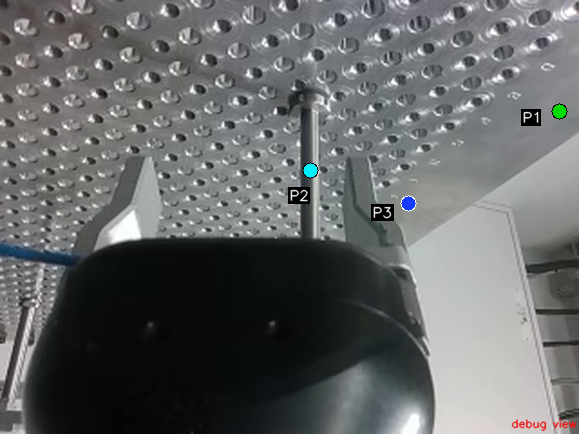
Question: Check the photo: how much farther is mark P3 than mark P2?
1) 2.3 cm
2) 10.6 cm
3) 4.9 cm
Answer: 2

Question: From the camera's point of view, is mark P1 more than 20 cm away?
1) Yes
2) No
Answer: 1

